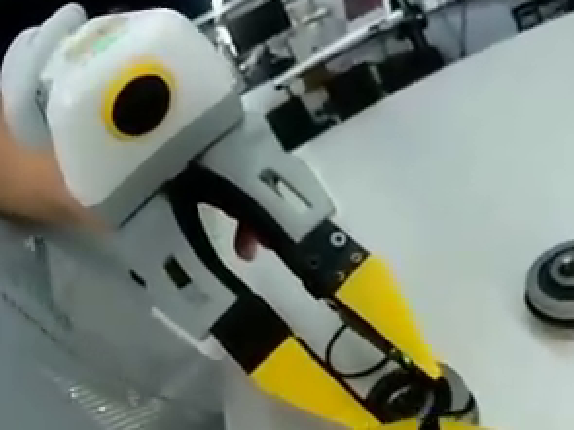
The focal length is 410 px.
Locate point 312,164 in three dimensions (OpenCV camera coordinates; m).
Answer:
(0.030, -0.062, 0.504)

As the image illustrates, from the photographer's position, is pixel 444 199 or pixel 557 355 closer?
pixel 557 355

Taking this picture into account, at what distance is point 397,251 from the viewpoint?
0.246m

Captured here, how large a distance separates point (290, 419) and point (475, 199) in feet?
0.577

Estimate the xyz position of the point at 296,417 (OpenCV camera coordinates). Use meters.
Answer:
(-0.001, 0.095, 0.179)

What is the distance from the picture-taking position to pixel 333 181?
16.04 inches

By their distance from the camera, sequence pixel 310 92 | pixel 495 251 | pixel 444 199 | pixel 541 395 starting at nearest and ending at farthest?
pixel 541 395 < pixel 495 251 < pixel 444 199 < pixel 310 92

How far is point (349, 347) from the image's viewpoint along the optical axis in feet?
0.658

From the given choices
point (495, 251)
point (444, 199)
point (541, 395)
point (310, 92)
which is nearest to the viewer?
point (541, 395)

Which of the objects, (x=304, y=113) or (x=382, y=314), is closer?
(x=382, y=314)

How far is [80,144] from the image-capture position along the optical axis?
0.113 meters

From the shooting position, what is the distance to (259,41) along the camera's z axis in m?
3.499

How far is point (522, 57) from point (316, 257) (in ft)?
1.644

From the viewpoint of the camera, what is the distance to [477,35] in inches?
74.89

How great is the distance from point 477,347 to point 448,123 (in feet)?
0.947

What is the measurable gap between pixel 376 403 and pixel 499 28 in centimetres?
215.2

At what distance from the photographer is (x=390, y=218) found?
285 mm

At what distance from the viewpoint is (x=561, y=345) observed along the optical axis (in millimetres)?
126

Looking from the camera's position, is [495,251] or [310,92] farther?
[310,92]

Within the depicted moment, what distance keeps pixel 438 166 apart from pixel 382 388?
22.6 centimetres

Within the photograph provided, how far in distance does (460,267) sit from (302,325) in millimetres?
98

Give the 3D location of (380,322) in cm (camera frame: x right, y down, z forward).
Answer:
(3.1, 3.7, 13.5)

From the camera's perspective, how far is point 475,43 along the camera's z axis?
194.3 centimetres
